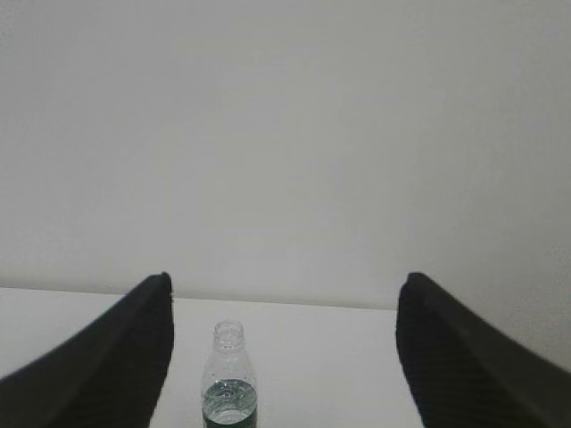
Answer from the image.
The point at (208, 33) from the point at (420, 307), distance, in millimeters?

roughly 578mm

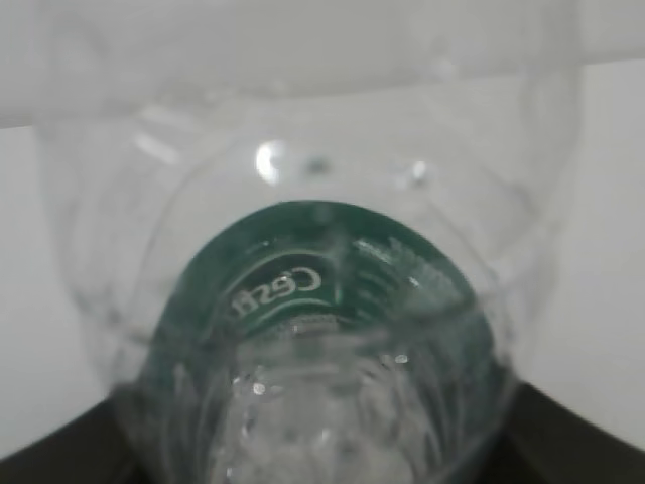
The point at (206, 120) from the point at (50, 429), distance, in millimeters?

roughly 230mm

